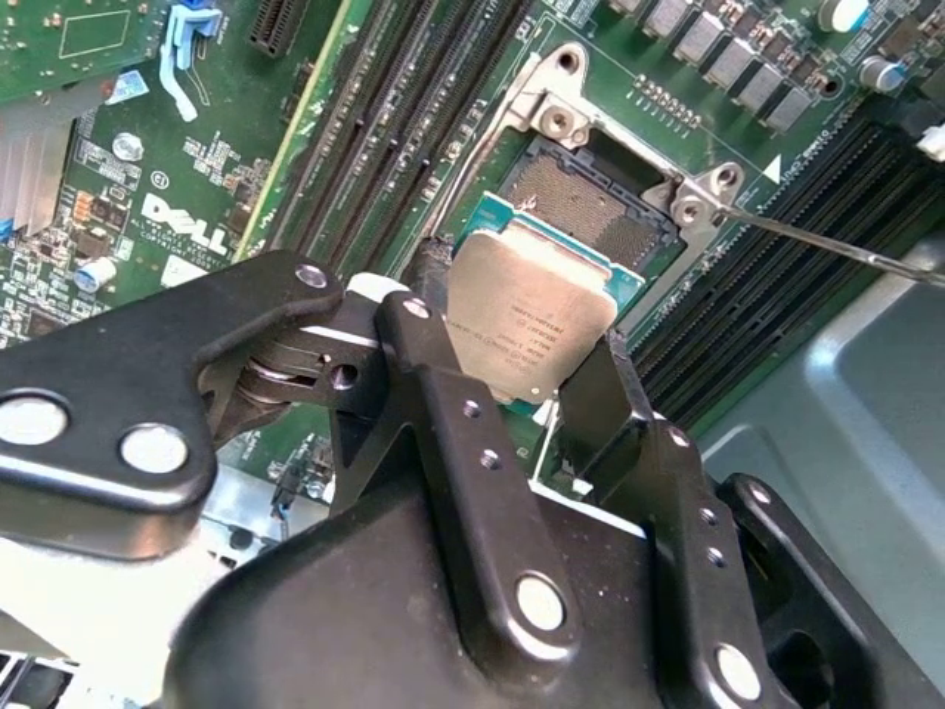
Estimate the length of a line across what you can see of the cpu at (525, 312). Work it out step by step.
True size ≈ 4.1 cm
Endpoints: (450, 270), (590, 349)
Size in pixels = √((590 − 450)² + (349 − 270)²) = 161 px
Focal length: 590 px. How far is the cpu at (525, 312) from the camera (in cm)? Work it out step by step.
Distance = focal length × true size / size in pixels = 590 × 4.1 / 161 = 15.0 cm
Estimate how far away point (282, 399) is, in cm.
10.5
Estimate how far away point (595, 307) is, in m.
0.143
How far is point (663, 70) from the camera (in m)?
0.150
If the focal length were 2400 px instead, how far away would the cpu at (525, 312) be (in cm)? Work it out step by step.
Distance = focal length × true size / size in pixels = 2400 × 4.1 / 161 = 61.1 cm
